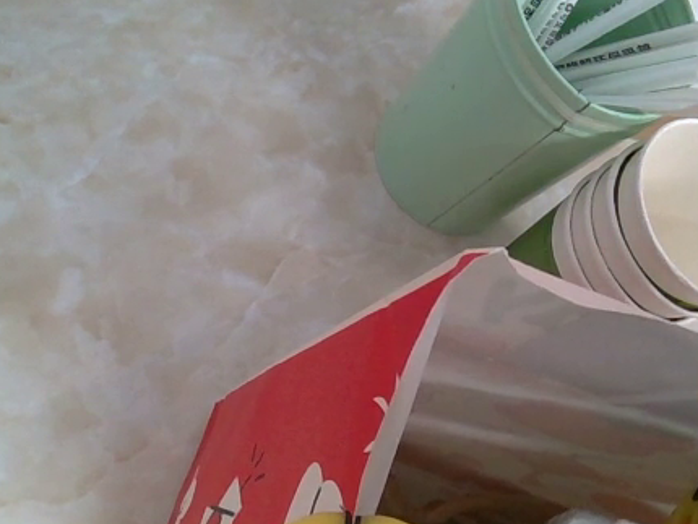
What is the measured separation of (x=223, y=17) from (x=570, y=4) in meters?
0.208

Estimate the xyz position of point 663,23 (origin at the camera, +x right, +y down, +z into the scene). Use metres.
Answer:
(0.156, -0.118, 0.325)

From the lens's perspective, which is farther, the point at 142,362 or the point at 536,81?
the point at 142,362

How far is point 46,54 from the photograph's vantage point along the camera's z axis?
1.201 ft

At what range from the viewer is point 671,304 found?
27.9cm

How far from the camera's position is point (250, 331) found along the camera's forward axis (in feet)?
1.172

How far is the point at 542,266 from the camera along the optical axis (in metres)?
0.338

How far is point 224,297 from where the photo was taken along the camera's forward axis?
1.174 ft

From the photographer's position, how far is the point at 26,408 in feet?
1.012

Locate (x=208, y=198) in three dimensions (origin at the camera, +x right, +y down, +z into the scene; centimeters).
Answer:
(-8.1, -3.6, 37.2)

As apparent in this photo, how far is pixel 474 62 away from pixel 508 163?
0.053 meters

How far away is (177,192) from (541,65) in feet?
0.673

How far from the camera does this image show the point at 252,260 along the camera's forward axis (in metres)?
0.370

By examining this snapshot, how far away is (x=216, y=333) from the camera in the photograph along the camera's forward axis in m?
0.350

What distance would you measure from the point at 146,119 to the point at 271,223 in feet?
0.303

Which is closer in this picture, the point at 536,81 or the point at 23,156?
the point at 536,81

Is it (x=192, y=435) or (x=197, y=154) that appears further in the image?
(x=197, y=154)

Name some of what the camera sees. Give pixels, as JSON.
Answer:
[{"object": "paper bag", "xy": [294, 425]}]
